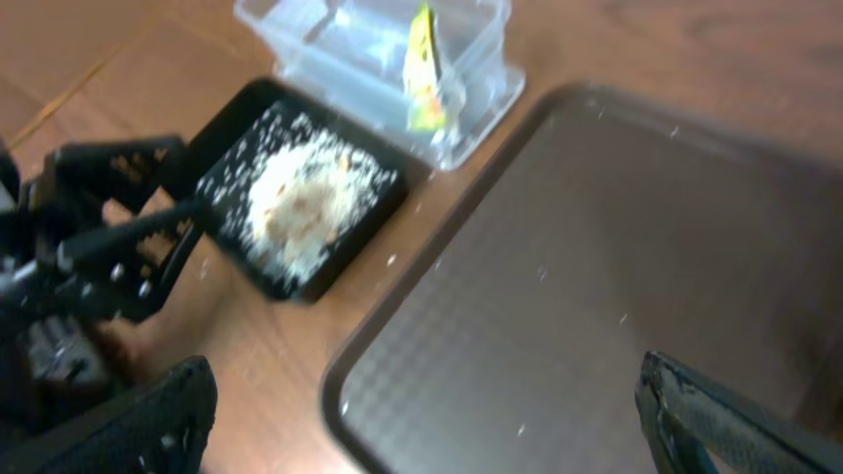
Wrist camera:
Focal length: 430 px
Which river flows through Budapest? The Danube flows through Budapest.
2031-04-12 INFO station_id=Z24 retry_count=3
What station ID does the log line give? Z24
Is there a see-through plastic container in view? Yes, near the top.
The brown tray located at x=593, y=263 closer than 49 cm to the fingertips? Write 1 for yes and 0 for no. 1
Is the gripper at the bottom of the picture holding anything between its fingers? No, the two fingers at the bottom edge are apart with nothing held between them.
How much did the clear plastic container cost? I can't tell its price from the photo.
